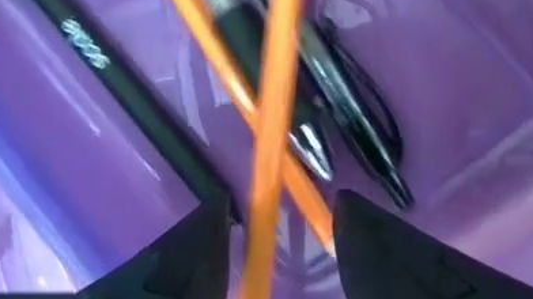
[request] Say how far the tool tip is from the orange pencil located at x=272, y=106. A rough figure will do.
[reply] About 0.03 m
